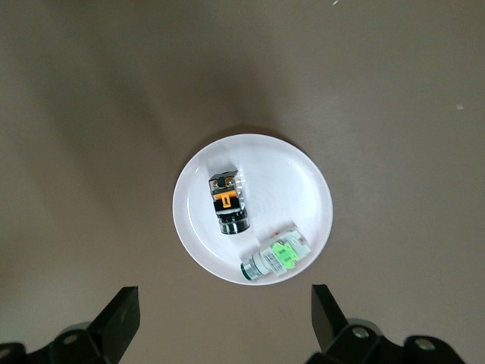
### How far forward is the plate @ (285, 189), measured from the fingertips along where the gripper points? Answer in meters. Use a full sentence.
Moving straight along its axis, the tool tip reaches the level of the plate @ (285, 189) after 0.177 meters.

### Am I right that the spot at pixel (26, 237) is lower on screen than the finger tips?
No.

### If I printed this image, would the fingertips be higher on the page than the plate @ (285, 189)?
No.

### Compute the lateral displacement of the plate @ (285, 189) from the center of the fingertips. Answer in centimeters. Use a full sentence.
I need to move sideways to line up with the plate @ (285, 189), and the move is 5.9 centimeters to the right.

